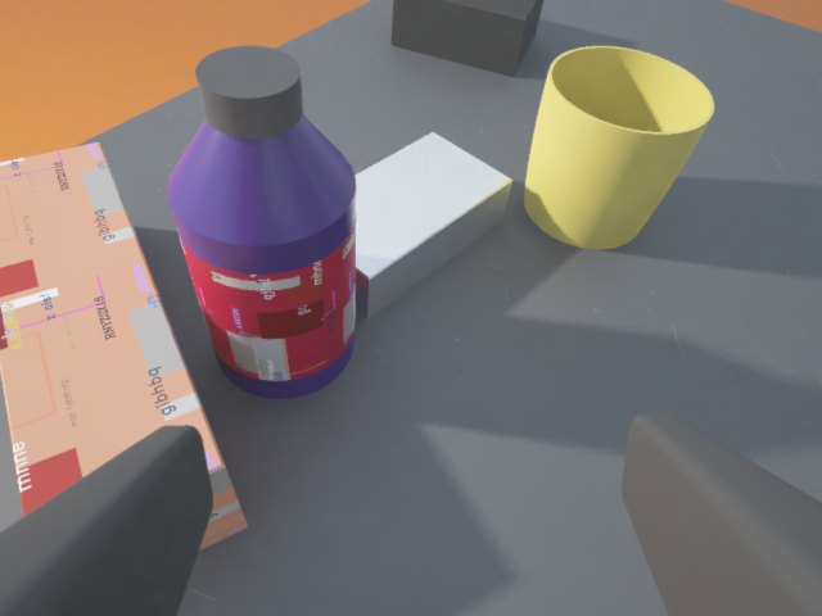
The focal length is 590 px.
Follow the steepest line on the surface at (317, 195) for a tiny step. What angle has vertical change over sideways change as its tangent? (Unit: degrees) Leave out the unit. 55
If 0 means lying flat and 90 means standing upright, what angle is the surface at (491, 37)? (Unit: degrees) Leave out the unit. 90
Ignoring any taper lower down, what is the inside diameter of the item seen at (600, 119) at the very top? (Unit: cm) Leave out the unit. 7.9
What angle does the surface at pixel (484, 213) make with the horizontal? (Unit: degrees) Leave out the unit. 90
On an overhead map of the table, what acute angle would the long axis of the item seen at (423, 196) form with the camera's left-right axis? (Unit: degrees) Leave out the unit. 47
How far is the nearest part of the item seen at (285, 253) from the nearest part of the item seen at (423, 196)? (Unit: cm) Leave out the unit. 0.4
